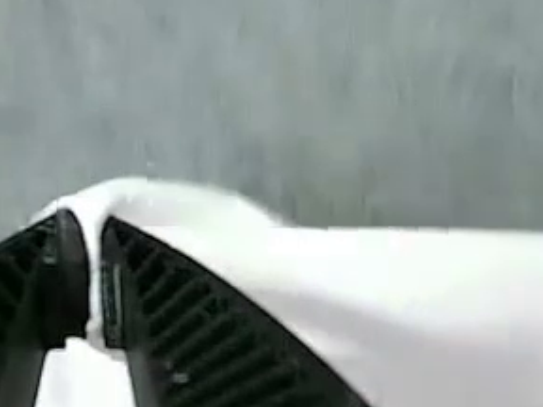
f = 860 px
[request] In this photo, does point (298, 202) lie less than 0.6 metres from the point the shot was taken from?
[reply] yes
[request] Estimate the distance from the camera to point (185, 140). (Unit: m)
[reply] 0.27 metres
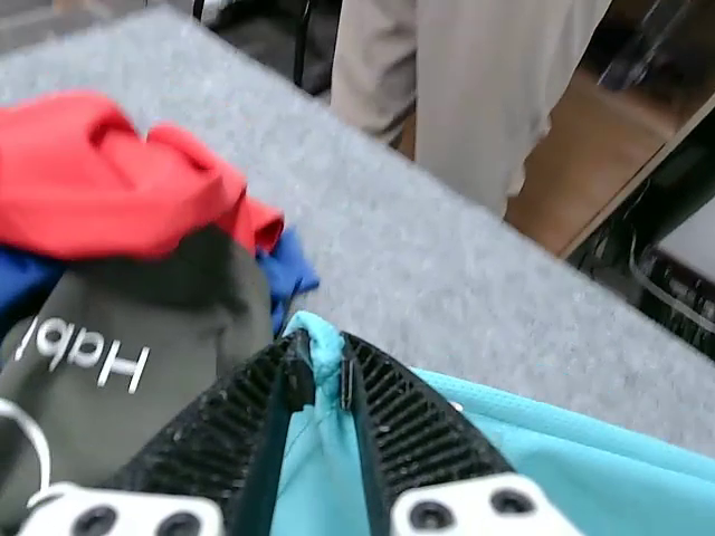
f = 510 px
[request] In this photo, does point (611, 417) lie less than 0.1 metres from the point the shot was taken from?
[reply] no
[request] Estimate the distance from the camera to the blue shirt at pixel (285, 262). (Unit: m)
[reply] 0.35 metres
